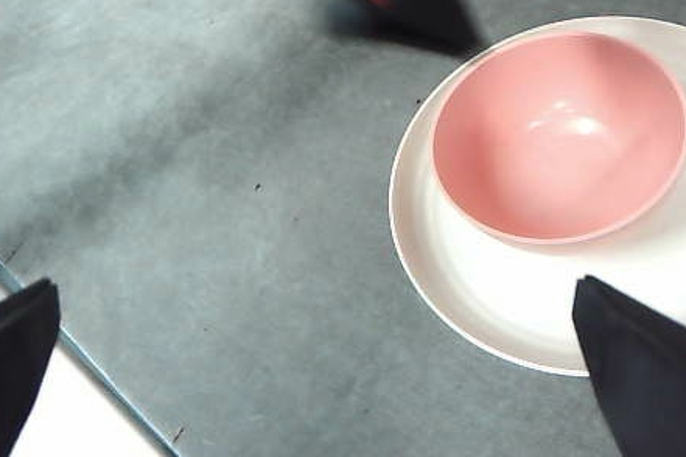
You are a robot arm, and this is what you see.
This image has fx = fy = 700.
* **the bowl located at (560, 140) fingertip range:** 30.4 cm.
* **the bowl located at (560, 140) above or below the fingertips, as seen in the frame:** Above.
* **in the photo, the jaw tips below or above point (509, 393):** Above.
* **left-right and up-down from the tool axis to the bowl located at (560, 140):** Right 13.7 cm / down 7.5 cm.
